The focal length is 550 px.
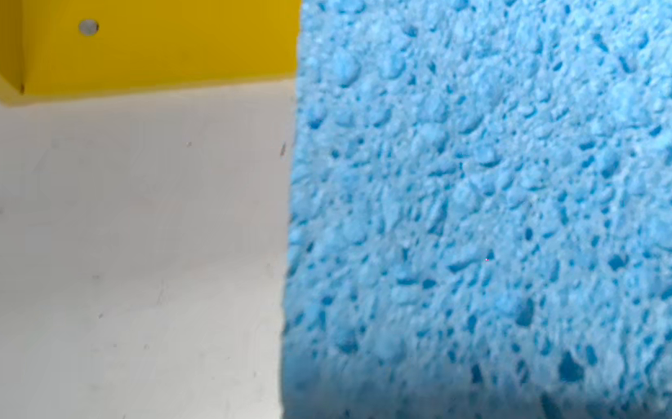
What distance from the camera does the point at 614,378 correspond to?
8.0 centimetres

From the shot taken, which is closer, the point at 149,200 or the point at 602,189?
the point at 602,189

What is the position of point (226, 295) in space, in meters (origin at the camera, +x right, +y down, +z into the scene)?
(-0.054, 0.042, 0.343)

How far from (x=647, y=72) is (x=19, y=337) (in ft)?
1.087

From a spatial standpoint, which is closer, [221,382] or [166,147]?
[221,382]

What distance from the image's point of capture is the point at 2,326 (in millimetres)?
336

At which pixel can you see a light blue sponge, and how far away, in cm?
(509, 177), 8.4 cm

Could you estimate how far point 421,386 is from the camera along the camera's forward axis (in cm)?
8.7

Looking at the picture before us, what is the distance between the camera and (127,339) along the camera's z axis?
33.7 cm

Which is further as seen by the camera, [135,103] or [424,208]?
[135,103]

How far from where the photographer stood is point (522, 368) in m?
0.084

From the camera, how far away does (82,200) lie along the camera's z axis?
1.151 ft

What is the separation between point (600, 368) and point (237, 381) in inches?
10.80

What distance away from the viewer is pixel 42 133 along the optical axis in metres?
0.357

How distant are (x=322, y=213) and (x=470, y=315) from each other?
0.027 meters

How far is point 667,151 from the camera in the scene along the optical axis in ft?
0.258

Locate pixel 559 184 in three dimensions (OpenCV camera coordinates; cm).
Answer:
(3.5, -0.3, 8.2)
